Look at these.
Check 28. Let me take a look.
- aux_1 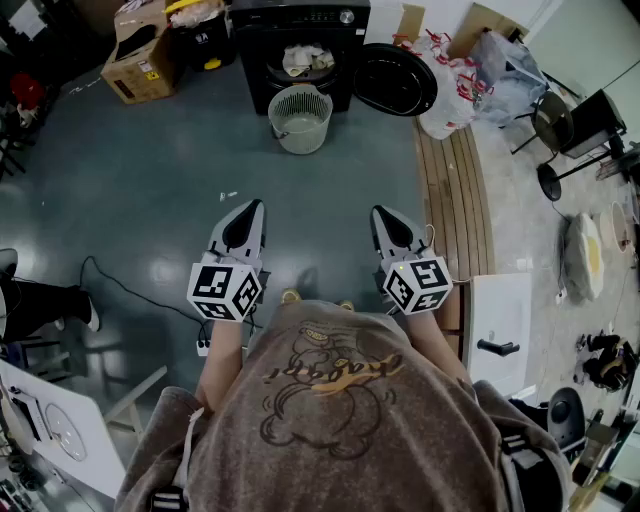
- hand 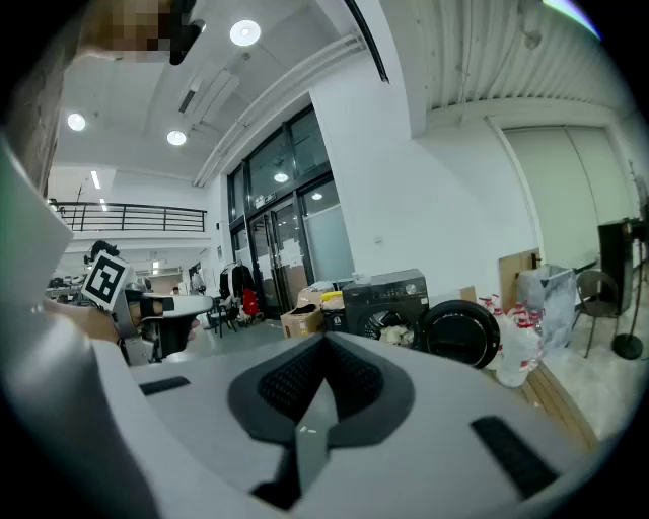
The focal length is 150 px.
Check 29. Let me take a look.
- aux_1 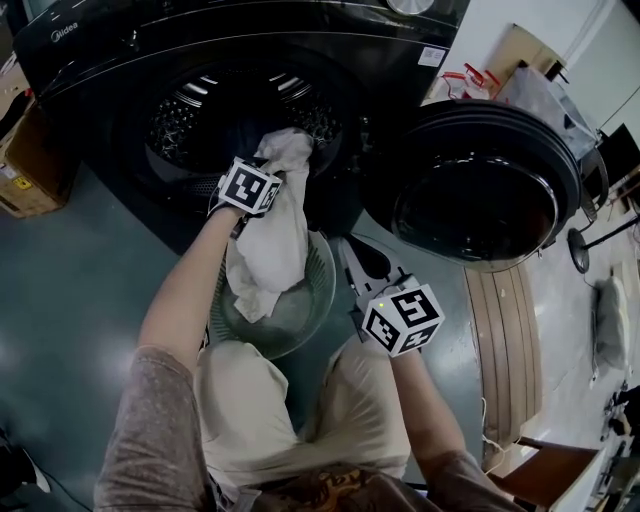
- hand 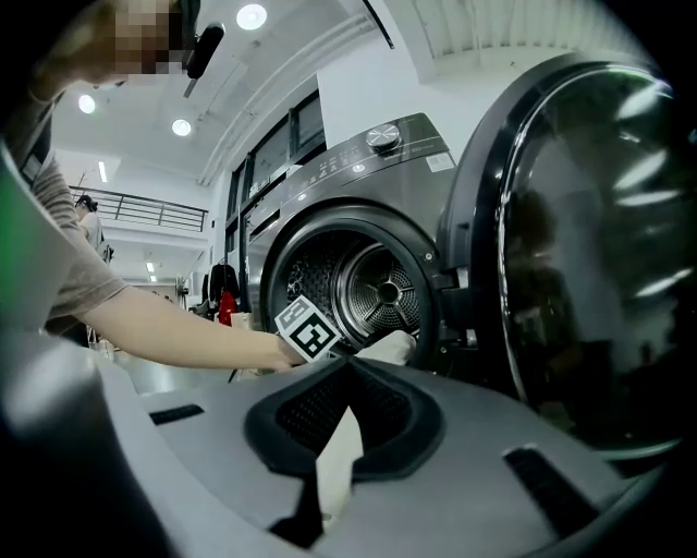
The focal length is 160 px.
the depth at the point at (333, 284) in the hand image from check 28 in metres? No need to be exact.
2.5
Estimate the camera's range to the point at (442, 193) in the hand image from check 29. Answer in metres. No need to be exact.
0.2
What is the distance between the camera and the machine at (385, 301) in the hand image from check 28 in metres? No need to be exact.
1.0
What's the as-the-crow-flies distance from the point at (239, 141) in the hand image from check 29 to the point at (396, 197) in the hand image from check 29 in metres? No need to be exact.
5.3
